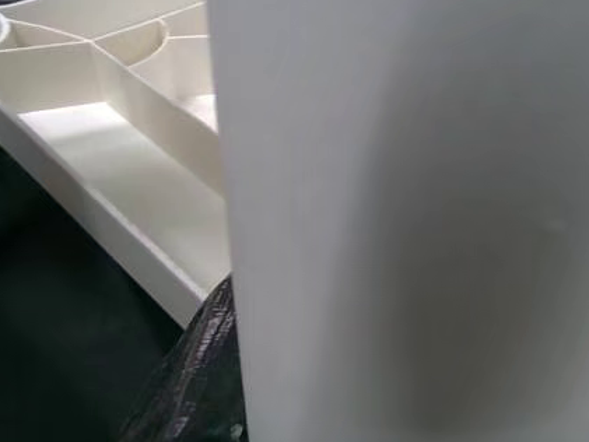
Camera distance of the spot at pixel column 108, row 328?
19 centimeters
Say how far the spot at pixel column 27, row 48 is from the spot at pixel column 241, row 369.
25 centimeters
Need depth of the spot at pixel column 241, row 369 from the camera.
6 centimeters
